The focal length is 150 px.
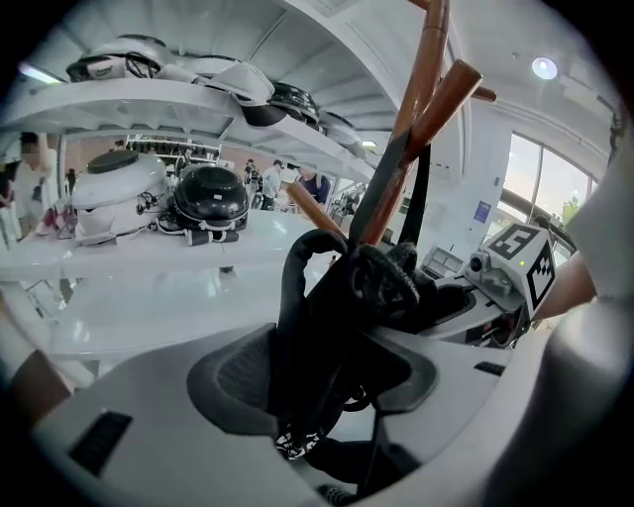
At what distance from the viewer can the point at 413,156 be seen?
0.11m

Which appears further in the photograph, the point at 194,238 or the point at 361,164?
the point at 361,164

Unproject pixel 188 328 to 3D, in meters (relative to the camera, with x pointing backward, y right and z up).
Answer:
(-0.527, -0.604, -0.354)

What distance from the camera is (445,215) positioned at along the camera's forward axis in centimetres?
305.9

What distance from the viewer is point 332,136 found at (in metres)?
0.59

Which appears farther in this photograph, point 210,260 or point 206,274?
point 206,274

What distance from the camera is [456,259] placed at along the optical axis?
113.33 inches

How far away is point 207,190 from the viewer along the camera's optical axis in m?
0.43

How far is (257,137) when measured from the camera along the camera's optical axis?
2.024 feet

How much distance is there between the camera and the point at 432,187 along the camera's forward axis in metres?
3.23

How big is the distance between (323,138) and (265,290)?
0.88m

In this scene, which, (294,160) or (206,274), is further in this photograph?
(294,160)

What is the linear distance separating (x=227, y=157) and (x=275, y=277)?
538.1cm

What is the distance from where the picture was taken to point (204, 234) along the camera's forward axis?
1.385 feet

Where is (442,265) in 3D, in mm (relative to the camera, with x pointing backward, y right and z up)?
(-3057, 3038, -323)

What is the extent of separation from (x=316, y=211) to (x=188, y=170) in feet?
2.24

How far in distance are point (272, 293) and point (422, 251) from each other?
3.79 metres
